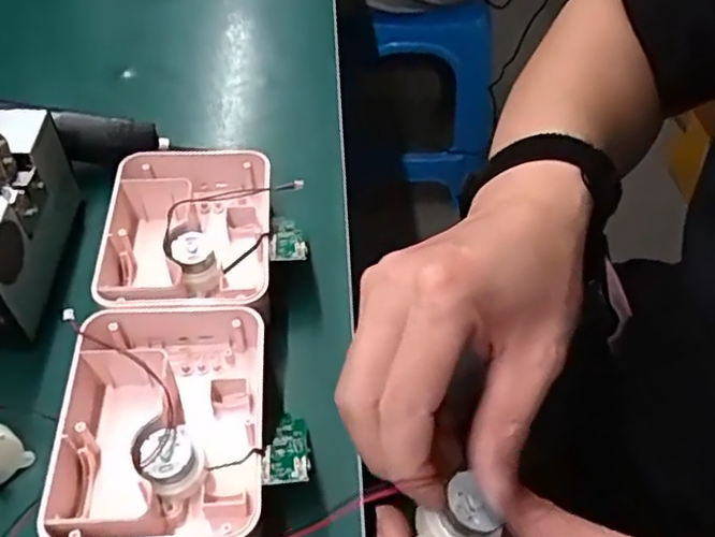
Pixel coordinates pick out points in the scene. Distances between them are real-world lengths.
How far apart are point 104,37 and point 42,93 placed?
144 mm

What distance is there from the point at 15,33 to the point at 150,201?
75.1cm

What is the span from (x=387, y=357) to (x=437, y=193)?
117.4 cm

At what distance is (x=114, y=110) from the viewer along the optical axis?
1258 millimetres

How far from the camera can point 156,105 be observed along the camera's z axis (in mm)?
1308

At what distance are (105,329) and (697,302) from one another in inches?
12.13

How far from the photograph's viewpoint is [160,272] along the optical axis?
466 millimetres

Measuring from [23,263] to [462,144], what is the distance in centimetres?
103.3

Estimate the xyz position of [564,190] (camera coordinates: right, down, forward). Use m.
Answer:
(0.094, -0.035, 0.301)

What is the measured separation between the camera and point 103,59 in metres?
1.185

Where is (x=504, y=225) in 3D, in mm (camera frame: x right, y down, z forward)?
(60, -18, 273)

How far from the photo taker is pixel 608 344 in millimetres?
328

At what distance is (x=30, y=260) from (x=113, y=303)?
0.061 m

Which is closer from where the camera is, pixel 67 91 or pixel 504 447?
pixel 504 447

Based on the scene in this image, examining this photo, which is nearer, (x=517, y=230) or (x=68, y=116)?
(x=517, y=230)

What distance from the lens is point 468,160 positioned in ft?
4.333

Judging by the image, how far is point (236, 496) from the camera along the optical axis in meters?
0.338

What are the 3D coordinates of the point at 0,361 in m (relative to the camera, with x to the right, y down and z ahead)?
(-0.210, 0.055, 0.391)

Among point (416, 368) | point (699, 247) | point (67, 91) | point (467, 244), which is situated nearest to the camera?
point (416, 368)

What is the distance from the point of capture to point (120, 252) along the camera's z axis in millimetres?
408

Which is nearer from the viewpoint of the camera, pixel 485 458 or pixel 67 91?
pixel 485 458

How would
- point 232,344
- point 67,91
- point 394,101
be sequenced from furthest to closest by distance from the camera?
point 394,101 > point 67,91 > point 232,344

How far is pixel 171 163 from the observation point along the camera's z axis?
1.460 ft
